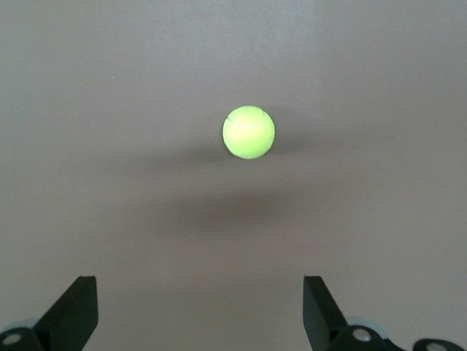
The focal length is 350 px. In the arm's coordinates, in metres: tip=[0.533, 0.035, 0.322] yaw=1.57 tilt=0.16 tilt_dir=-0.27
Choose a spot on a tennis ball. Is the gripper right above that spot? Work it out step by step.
Tennis ball: at (249, 128)
Where the gripper would land: (224, 142)
Gap right in the picture ≈ 0.032 m
Gap up in the picture ≈ 0.022 m
Picture right, in the arm's axes = (cos(yaw), sin(yaw)) = (cos(1.57), sin(1.57)) = (0.001, 1.000)
Picture up, in the arm's axes = (-sin(yaw), cos(yaw)) = (-1.000, 0.001)
Move = gap right * picture right + gap up * picture up = 0.032 * (0.001, 1.000) + 0.022 * (-1.000, 0.001) = (-0.022, 0.032) m
Goal = tip + move = (0.533, 0.035) + (-0.022, 0.032) = (0.511, 0.067) m
Length of the move = sqrt((-0.022)^2 + 0.032^2) = 0.039 m
Lined up (within 0.02 m)? 0.039 >= 0.02, so no
